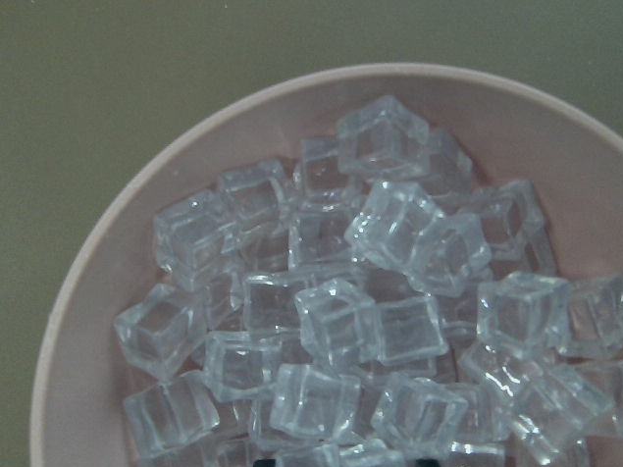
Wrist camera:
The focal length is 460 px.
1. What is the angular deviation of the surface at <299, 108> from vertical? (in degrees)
12 deg
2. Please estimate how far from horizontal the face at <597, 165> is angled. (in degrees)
82 deg
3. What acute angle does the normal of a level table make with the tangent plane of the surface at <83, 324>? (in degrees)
10 deg
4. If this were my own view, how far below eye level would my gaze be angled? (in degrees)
85 deg
